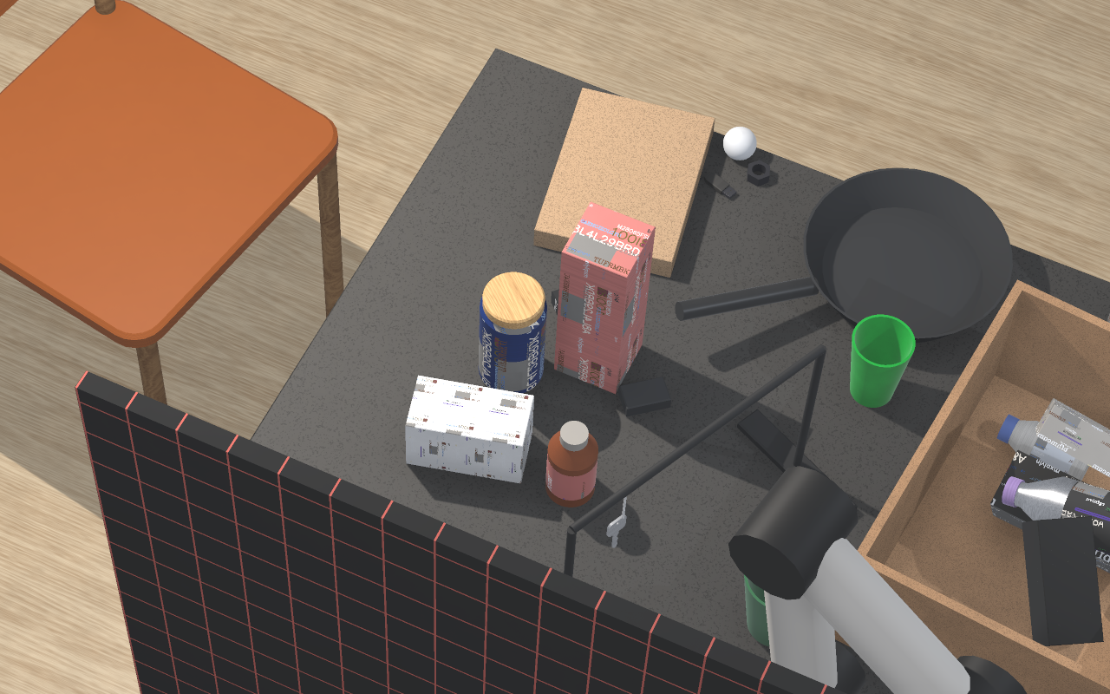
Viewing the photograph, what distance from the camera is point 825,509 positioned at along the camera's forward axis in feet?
7.674

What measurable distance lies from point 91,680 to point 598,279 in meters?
1.170

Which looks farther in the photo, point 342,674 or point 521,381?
point 521,381

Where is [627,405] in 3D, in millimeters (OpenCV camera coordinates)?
(80, 65, 2892)

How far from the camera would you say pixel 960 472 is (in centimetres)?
287.8

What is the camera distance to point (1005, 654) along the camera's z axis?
8.544 feet

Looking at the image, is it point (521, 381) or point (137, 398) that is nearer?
point (137, 398)

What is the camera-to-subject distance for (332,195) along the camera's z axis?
3.604m

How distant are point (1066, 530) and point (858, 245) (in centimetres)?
55.2

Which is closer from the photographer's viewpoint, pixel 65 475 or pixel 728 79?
pixel 65 475

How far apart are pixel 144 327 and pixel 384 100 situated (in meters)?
0.922

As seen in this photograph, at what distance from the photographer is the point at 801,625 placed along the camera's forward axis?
2.425 m

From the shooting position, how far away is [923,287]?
9.886 ft

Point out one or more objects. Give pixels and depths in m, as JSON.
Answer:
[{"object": "box", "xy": [469, 428], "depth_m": 2.797}]

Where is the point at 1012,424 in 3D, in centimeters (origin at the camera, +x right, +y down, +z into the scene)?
(50.1, 8.5, 287.1)

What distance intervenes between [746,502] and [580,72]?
4.837ft

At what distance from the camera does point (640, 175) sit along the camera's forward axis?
10.018 ft

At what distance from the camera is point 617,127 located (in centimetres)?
309.1
